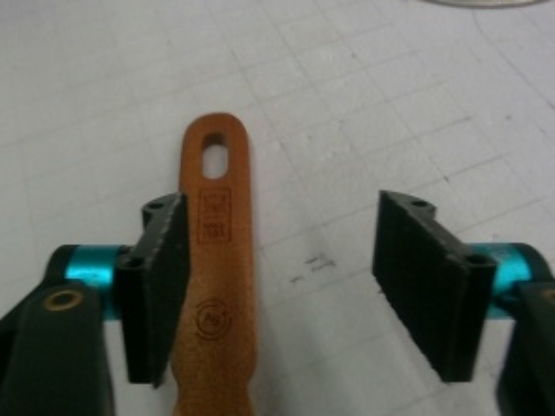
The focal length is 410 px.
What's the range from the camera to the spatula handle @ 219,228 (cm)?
It's about 12.9 cm away.
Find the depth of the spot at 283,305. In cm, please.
Maybe 12.7 cm.
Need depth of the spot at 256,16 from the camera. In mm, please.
Roughly 190 mm.
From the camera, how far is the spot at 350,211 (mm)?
It's roughly 143 mm from the lens.
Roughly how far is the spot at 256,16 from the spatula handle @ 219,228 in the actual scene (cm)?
Just about 11.4 cm.
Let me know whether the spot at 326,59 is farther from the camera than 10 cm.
yes
